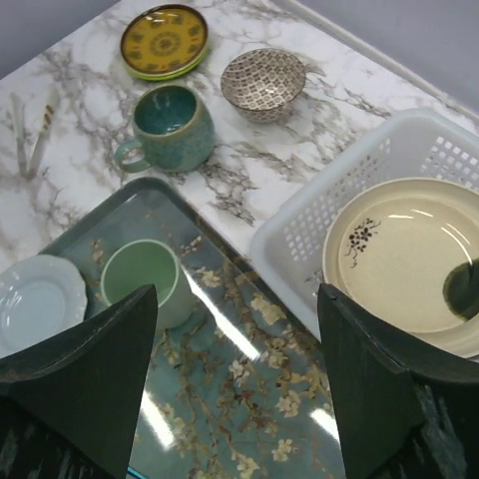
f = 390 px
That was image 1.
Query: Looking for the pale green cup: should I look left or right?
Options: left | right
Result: left
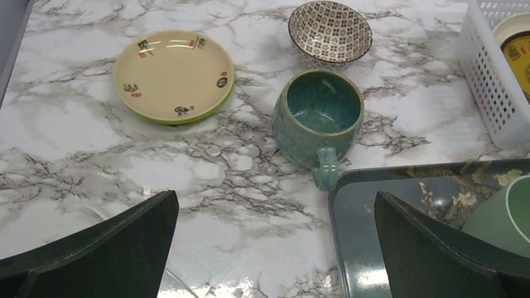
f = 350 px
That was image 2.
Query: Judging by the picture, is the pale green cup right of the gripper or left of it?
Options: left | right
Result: right
